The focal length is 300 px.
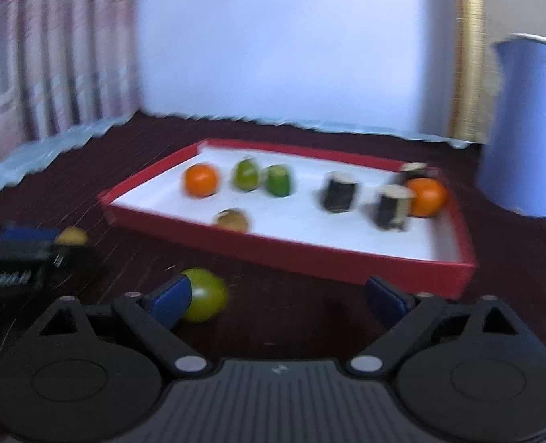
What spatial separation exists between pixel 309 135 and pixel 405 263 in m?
0.404

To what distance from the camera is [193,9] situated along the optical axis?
0.876 meters

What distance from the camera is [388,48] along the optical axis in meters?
0.703

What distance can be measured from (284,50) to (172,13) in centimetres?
51.2

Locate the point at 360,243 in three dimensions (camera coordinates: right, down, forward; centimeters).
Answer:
(7.4, 1.9, 24.7)

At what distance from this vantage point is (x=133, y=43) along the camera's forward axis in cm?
103.4

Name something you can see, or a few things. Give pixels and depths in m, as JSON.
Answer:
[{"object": "green fruit", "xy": [204, 299], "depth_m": 0.166}]

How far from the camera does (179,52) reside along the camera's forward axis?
3.243 feet

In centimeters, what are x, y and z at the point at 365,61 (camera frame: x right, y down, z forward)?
(26.8, -46.4, 75.2)

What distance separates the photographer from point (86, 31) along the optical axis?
79.3cm

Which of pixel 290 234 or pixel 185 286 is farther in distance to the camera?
pixel 290 234

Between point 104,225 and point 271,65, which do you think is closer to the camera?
point 104,225

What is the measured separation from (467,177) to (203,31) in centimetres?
98.4

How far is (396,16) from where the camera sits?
642 mm

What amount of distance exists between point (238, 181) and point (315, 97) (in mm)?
667

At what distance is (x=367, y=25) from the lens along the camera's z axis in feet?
2.272

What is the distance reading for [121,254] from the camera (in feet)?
0.778
